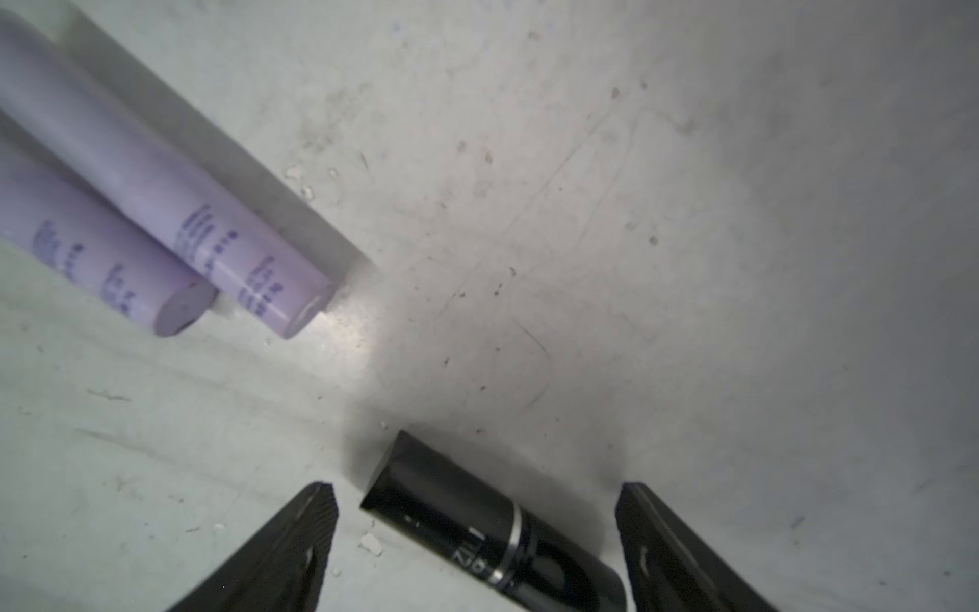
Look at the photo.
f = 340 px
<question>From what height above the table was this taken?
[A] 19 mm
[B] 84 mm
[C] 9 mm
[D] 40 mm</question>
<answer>[B]</answer>
